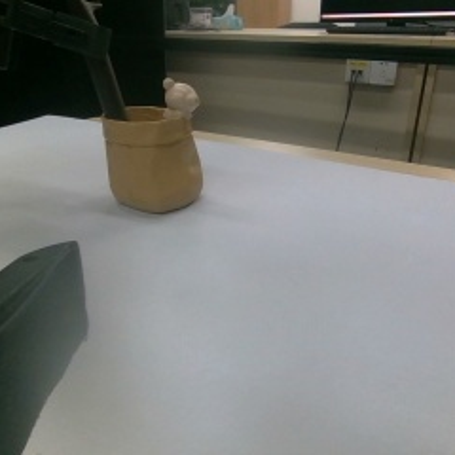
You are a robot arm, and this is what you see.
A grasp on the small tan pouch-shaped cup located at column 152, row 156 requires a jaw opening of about seventy-six millimetres.
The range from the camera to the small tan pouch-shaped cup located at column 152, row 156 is three hundred thirty-two millimetres.
